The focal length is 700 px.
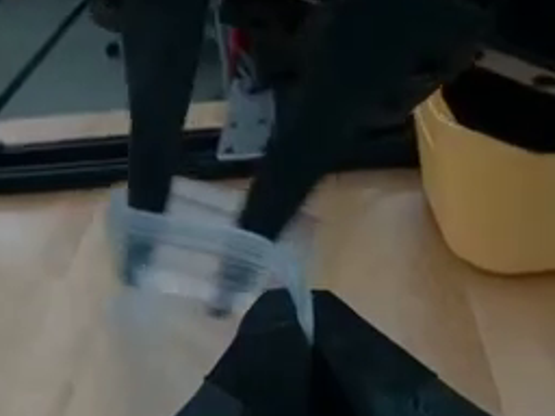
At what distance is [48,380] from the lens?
0.462 m

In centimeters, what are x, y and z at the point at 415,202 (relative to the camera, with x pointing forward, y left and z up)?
(60.7, -11.6, 0.5)

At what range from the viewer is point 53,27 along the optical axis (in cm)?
379.6

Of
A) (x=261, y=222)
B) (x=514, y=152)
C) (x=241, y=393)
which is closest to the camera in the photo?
(x=241, y=393)

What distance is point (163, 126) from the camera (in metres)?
0.157

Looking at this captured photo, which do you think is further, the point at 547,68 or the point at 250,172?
the point at 250,172

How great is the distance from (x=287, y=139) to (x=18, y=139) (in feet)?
2.232

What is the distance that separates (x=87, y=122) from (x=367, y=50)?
0.688m

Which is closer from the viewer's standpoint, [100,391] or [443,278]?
[100,391]

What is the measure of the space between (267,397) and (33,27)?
4132 mm

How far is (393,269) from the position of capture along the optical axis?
531 mm

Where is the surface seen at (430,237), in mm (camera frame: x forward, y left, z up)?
(562, -119, -23)

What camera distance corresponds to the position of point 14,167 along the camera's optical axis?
2.302 ft

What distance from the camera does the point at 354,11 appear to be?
0.152 meters

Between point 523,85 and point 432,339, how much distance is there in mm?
294

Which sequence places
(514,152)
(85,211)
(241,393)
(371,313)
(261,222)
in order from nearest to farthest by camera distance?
(241,393) → (261,222) → (514,152) → (371,313) → (85,211)

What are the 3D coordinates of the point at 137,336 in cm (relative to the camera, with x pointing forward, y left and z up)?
(49.3, 10.0, -9.1)

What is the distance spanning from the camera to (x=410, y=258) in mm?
539

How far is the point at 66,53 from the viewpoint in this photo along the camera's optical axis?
340.6 cm

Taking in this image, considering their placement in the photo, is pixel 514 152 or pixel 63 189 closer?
pixel 514 152

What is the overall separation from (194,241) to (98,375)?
34.3 cm

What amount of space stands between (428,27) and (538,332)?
36.0 cm

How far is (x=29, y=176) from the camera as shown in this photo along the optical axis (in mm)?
678
